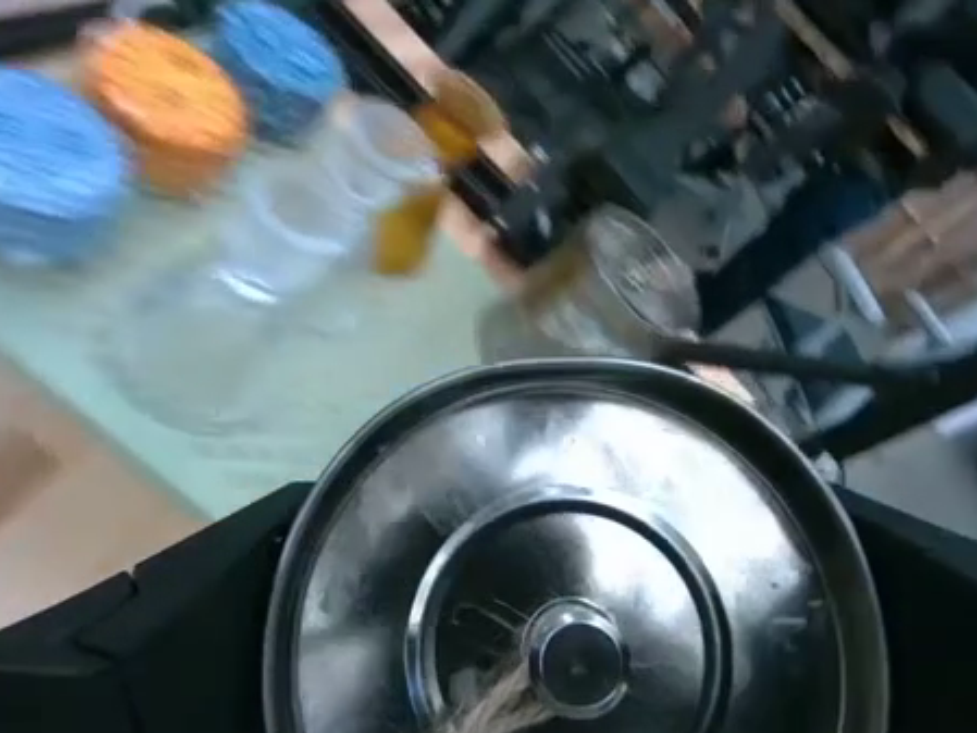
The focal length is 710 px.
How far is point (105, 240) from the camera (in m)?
0.273
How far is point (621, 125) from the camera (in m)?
0.667
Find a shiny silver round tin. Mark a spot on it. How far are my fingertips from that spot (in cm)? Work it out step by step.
Where the fingertips would meet: pixel (564, 521), depth ≈ 11.0 cm
Shiny silver round tin: pixel (564, 592), depth ≈ 8.6 cm
Forward = object depth - fingertip depth = 8.6 - 11.0 = -2.4 cm
Right of the fingertips ≈ -0.2 cm
Down from the fingertips ≈ 0.5 cm
Straight-line distance = √(forward² + right² + down²) = √((-2.4)² + (-0.2)² + 0.5²) = 2.5 cm
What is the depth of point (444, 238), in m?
0.428
